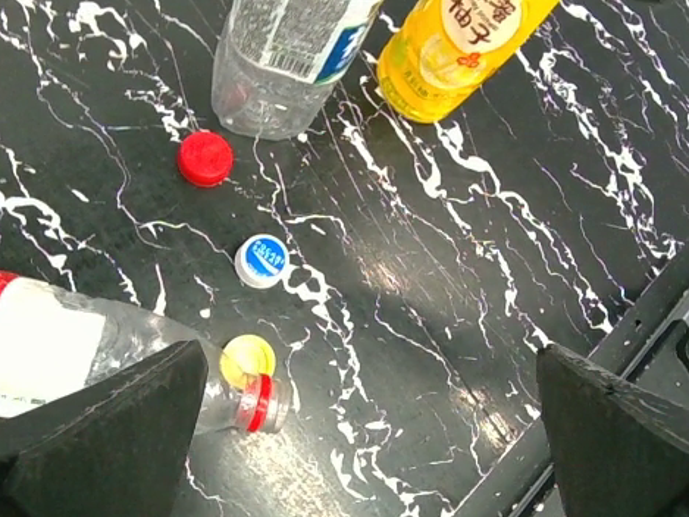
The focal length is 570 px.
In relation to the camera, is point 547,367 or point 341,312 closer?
point 547,367

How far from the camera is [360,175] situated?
402 mm

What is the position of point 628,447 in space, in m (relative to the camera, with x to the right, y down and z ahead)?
(0.050, 0.033, 0.096)

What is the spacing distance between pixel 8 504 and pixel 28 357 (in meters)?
0.201

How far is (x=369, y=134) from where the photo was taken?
1.357ft

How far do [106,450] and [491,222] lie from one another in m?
0.375

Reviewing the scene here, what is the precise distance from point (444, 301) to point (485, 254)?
0.054 metres

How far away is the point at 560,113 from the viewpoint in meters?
0.494

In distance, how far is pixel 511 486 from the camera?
38.3 centimetres

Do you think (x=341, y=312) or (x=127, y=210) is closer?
(x=127, y=210)

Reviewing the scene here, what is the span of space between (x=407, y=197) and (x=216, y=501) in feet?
0.767

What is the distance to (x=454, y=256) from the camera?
1.356ft

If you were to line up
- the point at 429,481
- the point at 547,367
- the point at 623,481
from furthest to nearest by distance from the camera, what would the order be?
the point at 429,481, the point at 547,367, the point at 623,481

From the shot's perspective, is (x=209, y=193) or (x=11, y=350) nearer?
(x=11, y=350)

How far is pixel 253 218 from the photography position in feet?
1.196

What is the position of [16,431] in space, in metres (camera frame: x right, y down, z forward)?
(-0.048, 0.025, 0.085)

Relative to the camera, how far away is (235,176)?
367 mm

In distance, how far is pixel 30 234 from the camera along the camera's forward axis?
0.315m

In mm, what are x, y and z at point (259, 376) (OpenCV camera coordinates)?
(-44, 62, 300)

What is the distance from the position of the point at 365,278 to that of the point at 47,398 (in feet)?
0.653

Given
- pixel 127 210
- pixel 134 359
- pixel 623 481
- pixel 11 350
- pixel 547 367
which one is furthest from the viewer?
pixel 127 210

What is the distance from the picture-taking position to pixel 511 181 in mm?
453

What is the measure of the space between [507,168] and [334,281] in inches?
7.14
